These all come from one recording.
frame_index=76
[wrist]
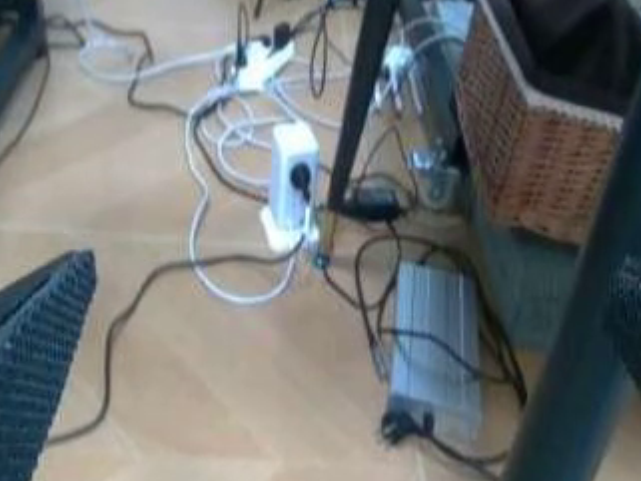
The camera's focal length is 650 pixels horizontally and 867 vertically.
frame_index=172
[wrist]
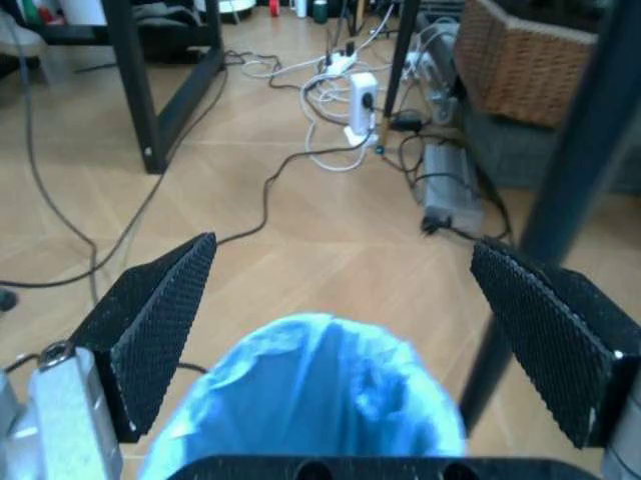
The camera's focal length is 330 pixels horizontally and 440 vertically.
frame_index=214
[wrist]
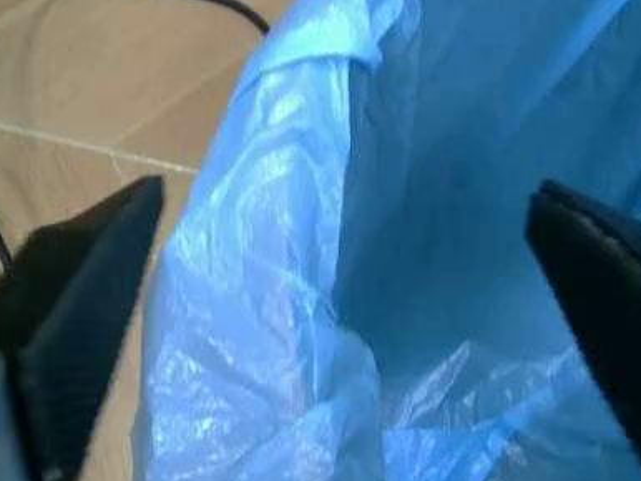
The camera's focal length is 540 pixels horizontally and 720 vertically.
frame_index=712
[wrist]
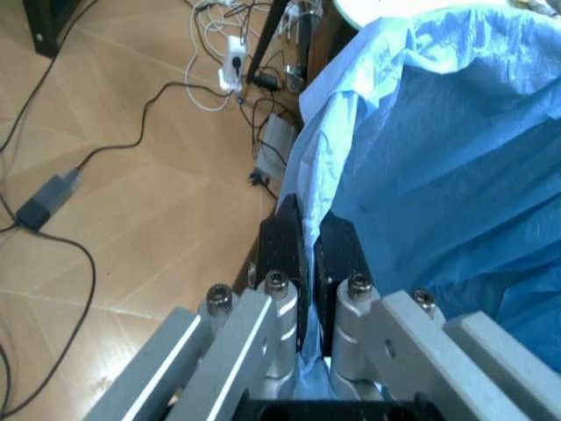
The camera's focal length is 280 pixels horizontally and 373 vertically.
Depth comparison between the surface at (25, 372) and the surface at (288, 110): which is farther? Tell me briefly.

The surface at (288, 110).

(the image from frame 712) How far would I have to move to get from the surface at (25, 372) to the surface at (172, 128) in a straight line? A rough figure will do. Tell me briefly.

approx 0.7 meters

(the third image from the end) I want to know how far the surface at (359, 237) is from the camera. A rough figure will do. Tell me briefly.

0.8 meters from the camera.

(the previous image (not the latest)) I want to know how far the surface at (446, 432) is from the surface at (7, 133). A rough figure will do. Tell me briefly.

About 0.4 meters.

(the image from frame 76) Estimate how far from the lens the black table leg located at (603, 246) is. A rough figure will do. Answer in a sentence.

I'd estimate 0.3 meters.

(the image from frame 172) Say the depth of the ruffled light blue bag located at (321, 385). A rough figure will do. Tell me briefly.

Depth: 0.4 meters.

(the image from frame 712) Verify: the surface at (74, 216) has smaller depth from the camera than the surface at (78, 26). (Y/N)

Y

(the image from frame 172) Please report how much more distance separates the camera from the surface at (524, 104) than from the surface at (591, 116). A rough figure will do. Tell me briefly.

About 0.7 meters.

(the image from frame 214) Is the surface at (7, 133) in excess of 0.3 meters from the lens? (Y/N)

Y

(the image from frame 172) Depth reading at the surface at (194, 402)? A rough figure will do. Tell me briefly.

Roughly 0.3 meters from the viewpoint.

